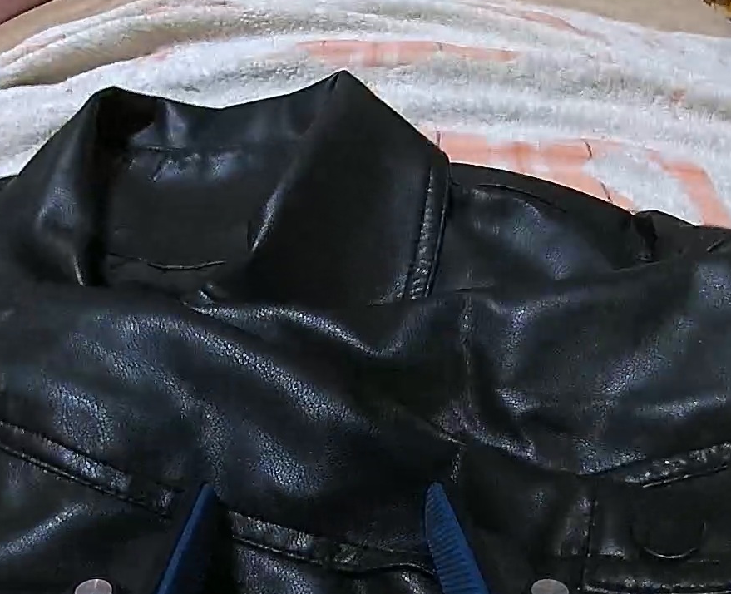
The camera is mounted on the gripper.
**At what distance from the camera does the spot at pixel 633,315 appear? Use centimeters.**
12.2 centimeters

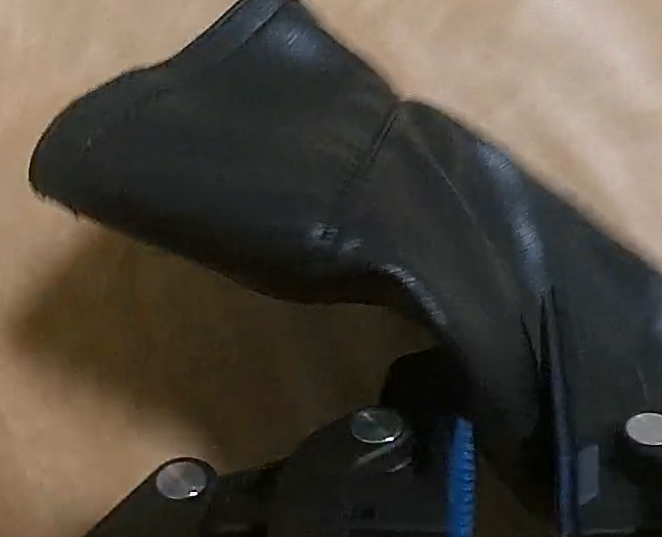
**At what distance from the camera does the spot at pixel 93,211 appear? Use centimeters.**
9.5 centimeters

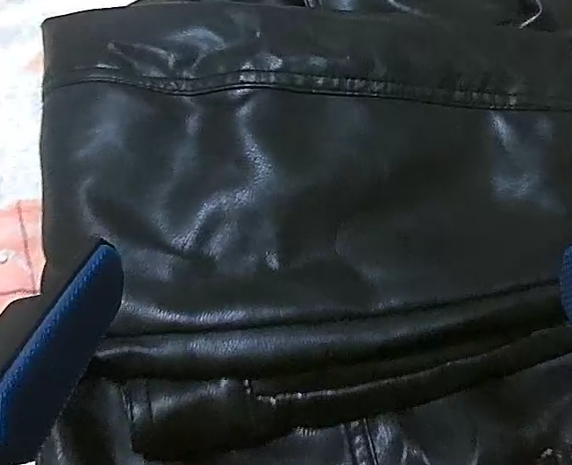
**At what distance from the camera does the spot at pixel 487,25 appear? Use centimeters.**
25.6 centimeters

